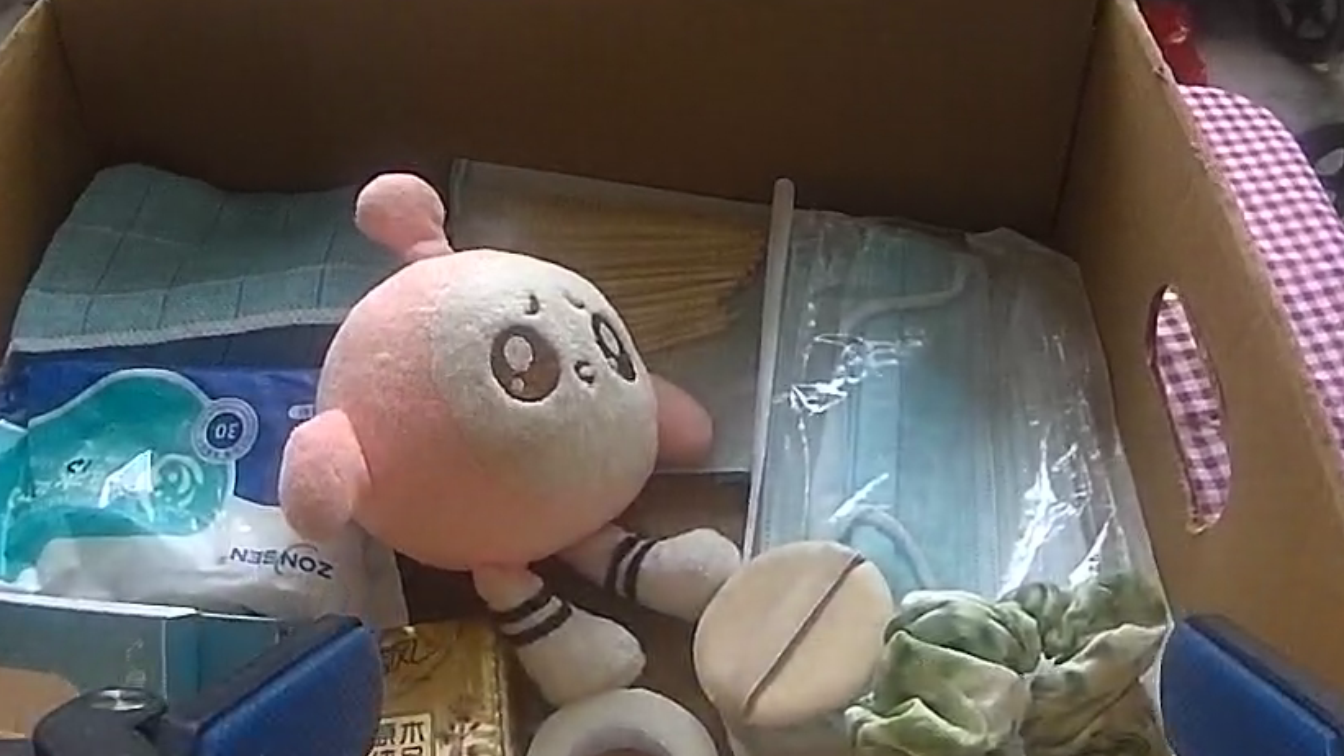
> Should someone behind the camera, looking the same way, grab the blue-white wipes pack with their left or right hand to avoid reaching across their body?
Left.
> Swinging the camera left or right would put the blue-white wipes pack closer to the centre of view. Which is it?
Left.
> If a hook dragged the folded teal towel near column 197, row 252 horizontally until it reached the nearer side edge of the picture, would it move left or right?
Left.
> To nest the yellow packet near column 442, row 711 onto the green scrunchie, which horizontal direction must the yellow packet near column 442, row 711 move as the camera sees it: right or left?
Right.
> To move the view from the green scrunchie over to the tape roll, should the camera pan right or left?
Left.
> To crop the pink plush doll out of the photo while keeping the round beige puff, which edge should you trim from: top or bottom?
Top.
